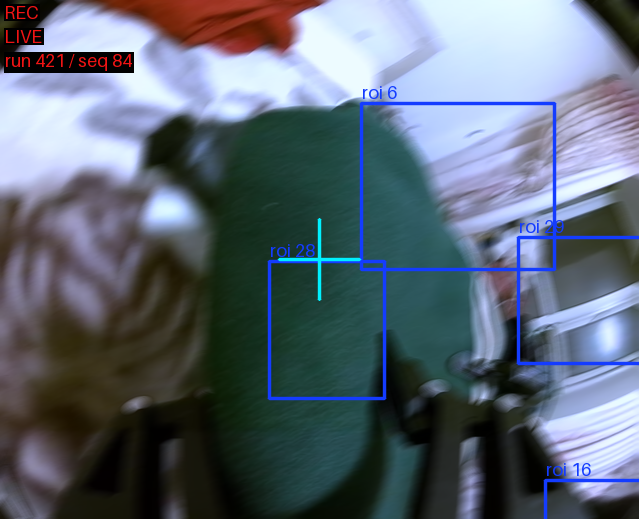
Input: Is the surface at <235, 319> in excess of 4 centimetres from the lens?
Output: Yes
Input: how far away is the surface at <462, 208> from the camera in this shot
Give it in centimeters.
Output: 134.4 centimetres
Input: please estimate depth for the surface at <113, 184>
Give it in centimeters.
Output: 23.4 centimetres
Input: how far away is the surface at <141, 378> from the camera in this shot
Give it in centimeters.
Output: 20.3 centimetres
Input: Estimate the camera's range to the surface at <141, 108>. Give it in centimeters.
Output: 27.4 centimetres
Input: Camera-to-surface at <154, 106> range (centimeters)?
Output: 29.3 centimetres
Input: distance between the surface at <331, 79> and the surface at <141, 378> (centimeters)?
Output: 110.5 centimetres
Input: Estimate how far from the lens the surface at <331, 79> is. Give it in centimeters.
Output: 87.3 centimetres
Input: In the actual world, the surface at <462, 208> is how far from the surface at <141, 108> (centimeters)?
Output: 153.2 centimetres
